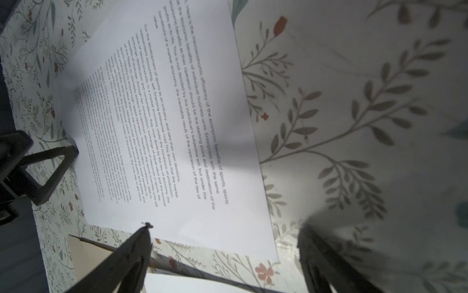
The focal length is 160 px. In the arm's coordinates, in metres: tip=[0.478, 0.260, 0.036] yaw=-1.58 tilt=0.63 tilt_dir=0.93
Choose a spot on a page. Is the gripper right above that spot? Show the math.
Page: pixel (150, 89)
Going straight down, the gripper lands at: (241, 217)
Error right in the picture ~ -0.086 m
Error up in the picture ~ 0.088 m
Picture right, in the arm's axes = (cos(yaw), sin(yaw)) = (cos(-1.58), sin(-1.58)) = (-0.009, -1.000)
Picture up, in the arm's axes = (-sin(yaw), cos(yaw)) = (1.000, -0.009)
Move = error right * picture right + error up * picture up = -0.086 * (-0.009, -1.000) + 0.088 * (1.000, -0.009) = (0.089, 0.085) m
Goal = tip + move = (0.478, 0.260) + (0.089, 0.085) = (0.567, 0.345) m
Distance to move = sqrt(0.089**2 + 0.085**2) = 0.123 m
Lined up (within 0.02 m)? 0.123 >= 0.02, so no
